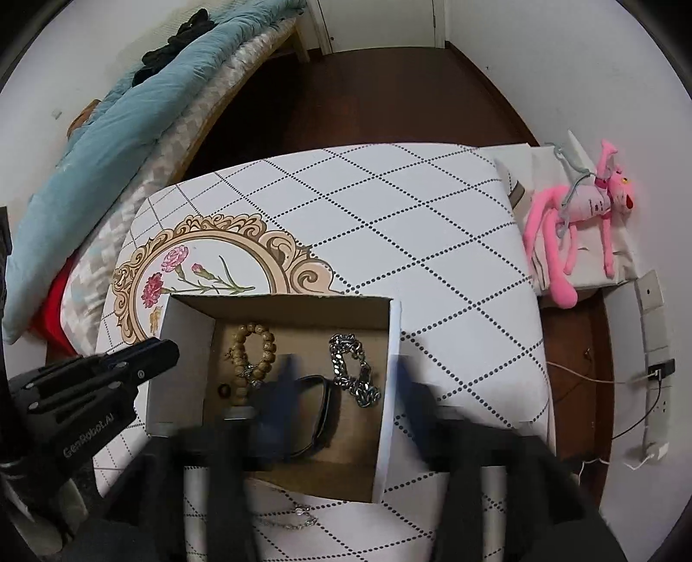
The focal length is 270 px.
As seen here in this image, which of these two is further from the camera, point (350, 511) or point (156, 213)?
point (156, 213)

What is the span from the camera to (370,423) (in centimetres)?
18.9

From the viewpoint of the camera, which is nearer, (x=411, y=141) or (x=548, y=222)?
(x=548, y=222)

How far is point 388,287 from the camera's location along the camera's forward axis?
228mm

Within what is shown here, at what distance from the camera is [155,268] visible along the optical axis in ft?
0.966

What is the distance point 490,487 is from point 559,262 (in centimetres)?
46.2

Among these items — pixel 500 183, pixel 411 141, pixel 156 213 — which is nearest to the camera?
pixel 500 183

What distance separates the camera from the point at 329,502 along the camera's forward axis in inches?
6.72

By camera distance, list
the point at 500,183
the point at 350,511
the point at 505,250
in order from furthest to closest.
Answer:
the point at 500,183, the point at 505,250, the point at 350,511

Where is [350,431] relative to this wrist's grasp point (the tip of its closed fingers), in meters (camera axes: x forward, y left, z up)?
(0.061, -0.004, -0.071)

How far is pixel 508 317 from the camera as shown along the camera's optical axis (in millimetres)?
197

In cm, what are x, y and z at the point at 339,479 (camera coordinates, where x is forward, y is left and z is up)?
(14.8, 0.3, -12.4)

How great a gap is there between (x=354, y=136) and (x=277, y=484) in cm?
111.6

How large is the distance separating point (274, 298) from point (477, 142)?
1.079 m

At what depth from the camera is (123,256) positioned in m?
0.324

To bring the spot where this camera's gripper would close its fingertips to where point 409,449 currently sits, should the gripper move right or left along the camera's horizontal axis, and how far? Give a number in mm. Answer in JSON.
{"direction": "right", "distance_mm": 49}

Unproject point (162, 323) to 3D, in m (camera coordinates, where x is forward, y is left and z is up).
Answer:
(0.174, 0.143, -0.023)

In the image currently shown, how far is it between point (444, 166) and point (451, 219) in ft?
0.254

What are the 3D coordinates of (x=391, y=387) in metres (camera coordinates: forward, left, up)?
(0.132, -0.025, -0.049)

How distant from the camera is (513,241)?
8.62 inches

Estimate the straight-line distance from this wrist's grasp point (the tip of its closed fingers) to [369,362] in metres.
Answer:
0.081

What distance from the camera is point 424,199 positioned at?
25.3cm

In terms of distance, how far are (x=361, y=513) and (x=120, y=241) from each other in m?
0.550

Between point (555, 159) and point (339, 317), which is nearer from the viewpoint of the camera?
point (339, 317)

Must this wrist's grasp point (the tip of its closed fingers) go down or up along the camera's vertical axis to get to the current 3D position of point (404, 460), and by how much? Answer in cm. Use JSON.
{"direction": "down", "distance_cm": 9.3}

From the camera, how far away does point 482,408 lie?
177 mm

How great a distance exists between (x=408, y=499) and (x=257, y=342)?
18.9 centimetres
